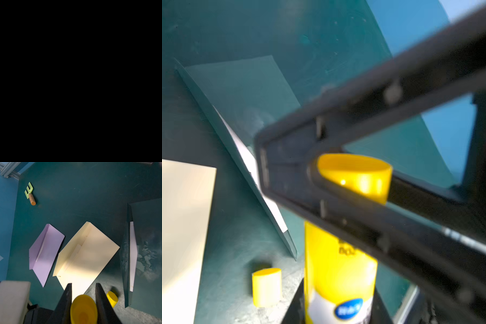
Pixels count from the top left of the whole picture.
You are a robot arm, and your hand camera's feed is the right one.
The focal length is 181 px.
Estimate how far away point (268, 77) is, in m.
0.230
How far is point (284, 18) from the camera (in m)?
0.264
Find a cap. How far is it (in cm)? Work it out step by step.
Location: (267, 285)
Edge pixels: (252, 288), (281, 287)
Size in the image = sqrt((281 - 252)^2 + (288 - 287)^2) = 29 px
Physical size ≈ 2.6 cm
Depth = focal length * physical size / size in the image = 181 * 2.6 / 29 = 16.2 cm
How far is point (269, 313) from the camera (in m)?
0.176
